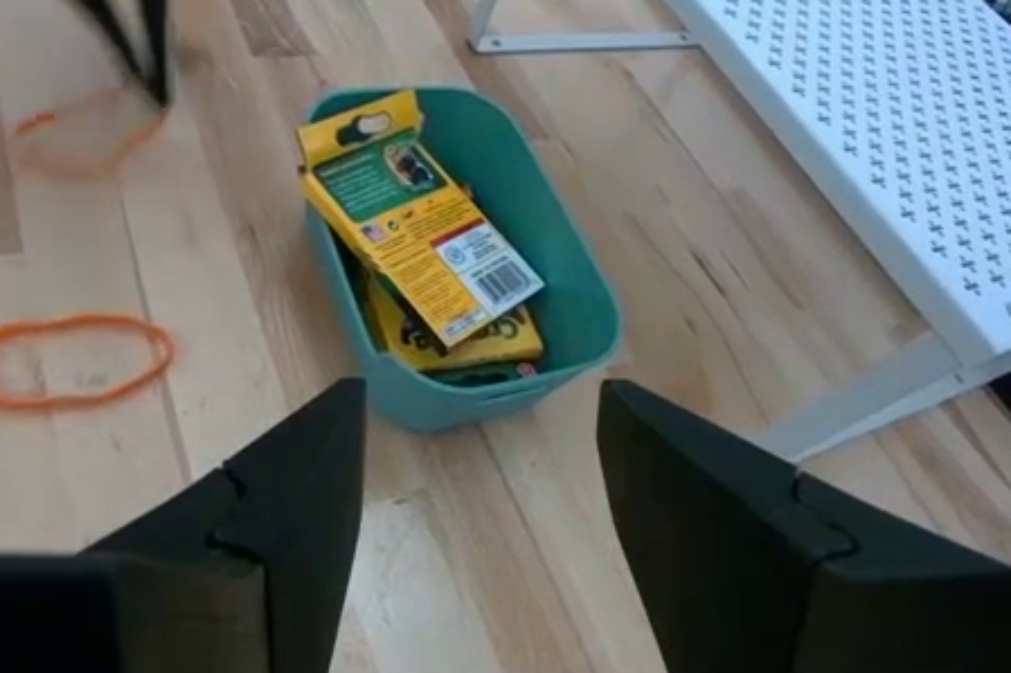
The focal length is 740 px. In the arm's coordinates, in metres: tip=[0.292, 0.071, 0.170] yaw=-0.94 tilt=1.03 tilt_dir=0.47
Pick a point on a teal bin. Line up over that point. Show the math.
Teal bin: pixel (471, 136)
Spot straight below the gripper: (310, 654)
Offset right in the image ≈ 0.053 m
Offset up in the image ≈ 0.226 m
Image right, in the arm's axes = (cos(yaw), sin(yaw)) = (cos(-0.94), sin(-0.94)) = (0.590, -0.808)
Image up, in the arm's axes = (-sin(yaw), cos(yaw)) = (0.808, 0.590)
Move = offset right × image right + offset up × image up = 0.053 × (0.590, -0.808) + 0.226 × (0.808, 0.590) = (0.214, 0.091) m
New position = tip + move = (0.292, 0.071) + (0.214, 0.091) = (0.506, 0.162) m
Distance to move = √(0.214² + 0.091²) = 0.233 m
Lined up before the move (within 0.02 m)? 0.233 ≥ 0.02, so no
